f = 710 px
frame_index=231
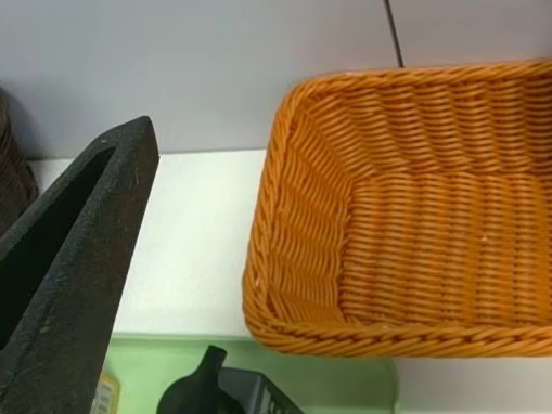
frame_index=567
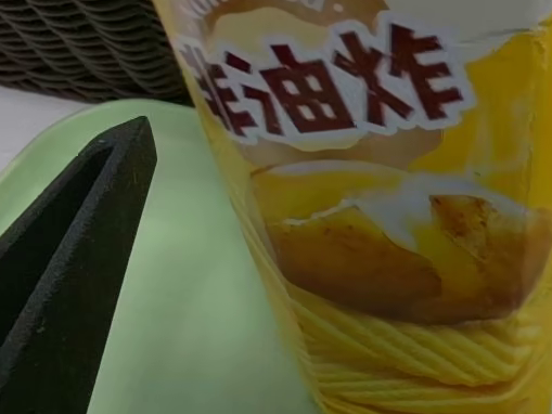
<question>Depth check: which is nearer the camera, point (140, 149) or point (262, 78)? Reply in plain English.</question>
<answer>It looks like point (262, 78) is nearer.</answer>
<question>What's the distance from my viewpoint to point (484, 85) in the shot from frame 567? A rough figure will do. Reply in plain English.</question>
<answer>8 cm from the camera.</answer>
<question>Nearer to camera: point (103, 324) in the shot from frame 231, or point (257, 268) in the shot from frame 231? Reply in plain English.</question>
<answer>The closer one is point (103, 324) in the shot from frame 231.</answer>
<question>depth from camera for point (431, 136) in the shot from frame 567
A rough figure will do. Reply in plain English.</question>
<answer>8 cm.</answer>
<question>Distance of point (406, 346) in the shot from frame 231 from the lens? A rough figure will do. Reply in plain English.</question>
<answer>It's 37 cm away.</answer>
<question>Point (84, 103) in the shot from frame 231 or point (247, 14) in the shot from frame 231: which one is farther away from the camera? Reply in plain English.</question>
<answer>Point (84, 103) in the shot from frame 231.</answer>
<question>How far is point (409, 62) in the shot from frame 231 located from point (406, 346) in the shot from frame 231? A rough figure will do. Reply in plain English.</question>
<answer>That's roughly 20 cm.</answer>
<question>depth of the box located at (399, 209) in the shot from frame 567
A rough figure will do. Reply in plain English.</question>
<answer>The depth is 10 cm.</answer>
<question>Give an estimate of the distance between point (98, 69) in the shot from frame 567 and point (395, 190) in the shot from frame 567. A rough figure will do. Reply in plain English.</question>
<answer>Around 19 cm.</answer>
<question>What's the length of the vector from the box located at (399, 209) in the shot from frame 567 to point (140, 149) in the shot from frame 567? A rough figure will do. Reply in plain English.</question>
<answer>4 cm or so.</answer>
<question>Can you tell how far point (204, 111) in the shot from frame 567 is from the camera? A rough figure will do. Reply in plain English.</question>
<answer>About 11 cm from the camera.</answer>
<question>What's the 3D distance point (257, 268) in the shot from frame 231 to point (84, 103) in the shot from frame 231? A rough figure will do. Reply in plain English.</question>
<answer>It's about 23 cm.</answer>
